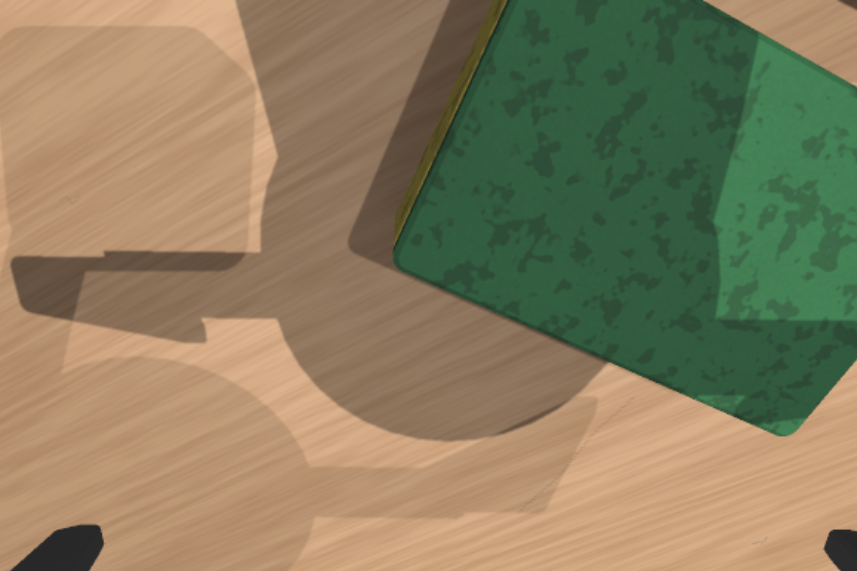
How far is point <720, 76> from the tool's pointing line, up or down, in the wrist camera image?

Up by 61 mm

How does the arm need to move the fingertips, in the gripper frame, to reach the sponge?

Right by 32 mm, up by 43 mm, forward by 32 mm

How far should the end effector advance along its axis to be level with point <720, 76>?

Around 32 mm

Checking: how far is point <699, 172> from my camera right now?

Around 103 mm

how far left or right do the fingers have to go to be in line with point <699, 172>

Right by 39 mm

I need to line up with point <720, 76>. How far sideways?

Right by 39 mm

